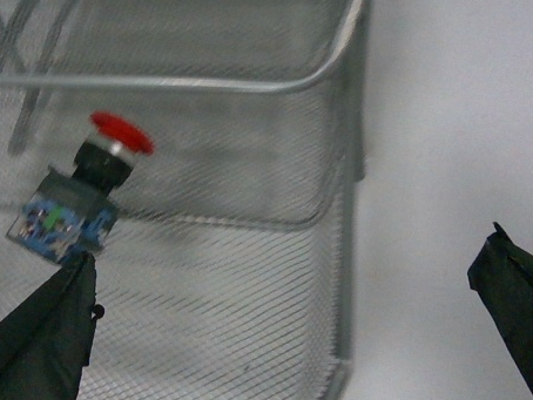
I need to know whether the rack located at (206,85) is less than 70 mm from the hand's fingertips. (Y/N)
N
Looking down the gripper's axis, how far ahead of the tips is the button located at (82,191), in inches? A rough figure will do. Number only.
4
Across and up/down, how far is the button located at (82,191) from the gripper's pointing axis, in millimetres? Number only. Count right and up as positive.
-81, -64
